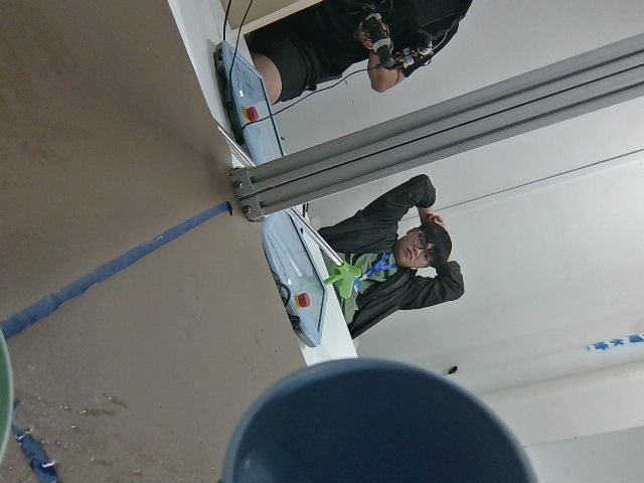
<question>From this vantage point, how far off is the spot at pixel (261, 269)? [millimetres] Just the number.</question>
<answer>593</answer>
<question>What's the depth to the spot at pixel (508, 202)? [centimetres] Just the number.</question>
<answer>241.9</answer>
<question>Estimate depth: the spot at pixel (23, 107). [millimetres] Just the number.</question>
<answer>293</answer>
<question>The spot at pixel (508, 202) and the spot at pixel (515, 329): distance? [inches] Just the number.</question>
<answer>28.4</answer>
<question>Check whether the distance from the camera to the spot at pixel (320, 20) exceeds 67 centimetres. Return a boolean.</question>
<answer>True</answer>
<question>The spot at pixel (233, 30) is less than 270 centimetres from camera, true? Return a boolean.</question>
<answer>True</answer>
